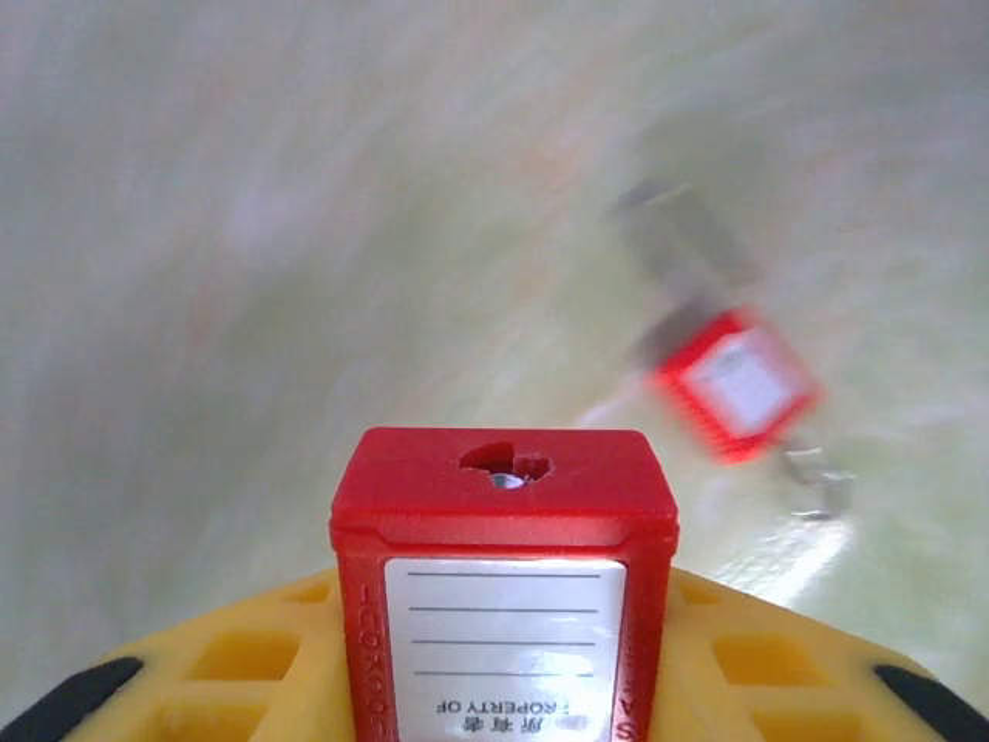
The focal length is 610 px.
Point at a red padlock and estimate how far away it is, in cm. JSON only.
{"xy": [506, 512], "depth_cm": 6.5}
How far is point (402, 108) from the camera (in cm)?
24.6
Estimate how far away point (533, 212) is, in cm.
24.4
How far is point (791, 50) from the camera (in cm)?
27.2
